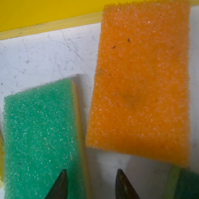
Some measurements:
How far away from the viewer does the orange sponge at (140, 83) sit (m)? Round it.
I'd estimate 0.10 m.

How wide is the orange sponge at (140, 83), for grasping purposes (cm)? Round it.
Somewhere near 7 cm.

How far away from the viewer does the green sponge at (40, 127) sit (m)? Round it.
Looks like 0.11 m.

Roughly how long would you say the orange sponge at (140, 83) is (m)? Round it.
Probably 0.12 m.

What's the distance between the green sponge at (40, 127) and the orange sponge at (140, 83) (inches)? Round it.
4 in

